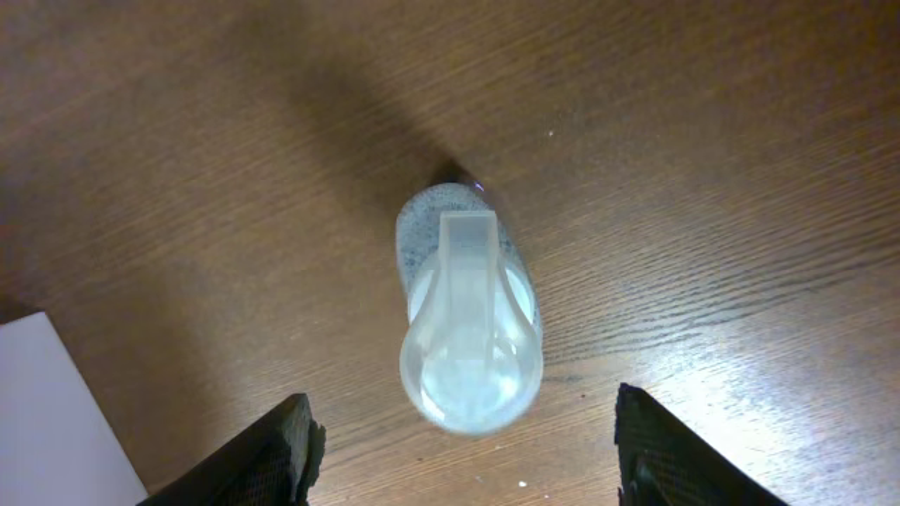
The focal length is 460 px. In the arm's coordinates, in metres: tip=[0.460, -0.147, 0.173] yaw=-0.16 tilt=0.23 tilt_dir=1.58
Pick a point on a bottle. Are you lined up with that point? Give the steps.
Bottle: at (470, 353)
Going straight down, the gripper lands at: (448, 381)
Error right in the picture ≈ 0.006 m
Error up in the picture ≈ 0.007 m
Picture right, in the arm's axes = (cos(yaw), sin(yaw)) = (cos(-0.16), sin(-0.16)) = (0.987, -0.159)
Picture up, in the arm's axes = (-sin(yaw), cos(yaw)) = (0.159, 0.987)
Move = error right × picture right + error up × picture up = 0.006 × (0.987, -0.159) + 0.007 × (0.159, 0.987) = (0.007, 0.006) m
Goal = tip + move = (0.460, -0.147) + (0.007, 0.006) = (0.467, -0.141) m
Length of the move = √(0.007² + 0.006²) = 0.009 m
Lined up (within 0.02 m)? 0.009 < 0.02, so yes
